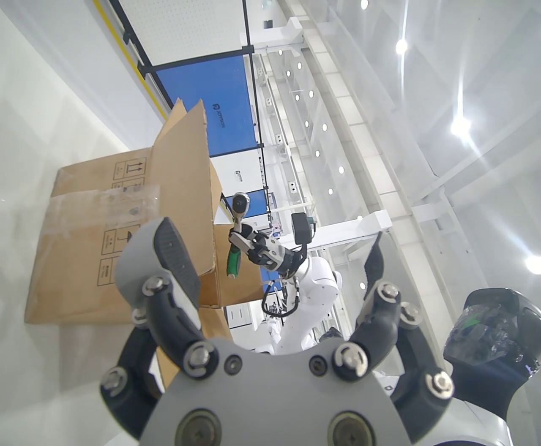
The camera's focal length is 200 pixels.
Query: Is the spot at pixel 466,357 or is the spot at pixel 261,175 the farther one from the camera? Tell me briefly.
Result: The spot at pixel 261,175 is deeper.
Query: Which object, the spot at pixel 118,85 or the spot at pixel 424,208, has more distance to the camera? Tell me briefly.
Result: That would be the spot at pixel 424,208.
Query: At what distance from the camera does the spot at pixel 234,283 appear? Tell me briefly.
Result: About 0.53 metres from the camera.
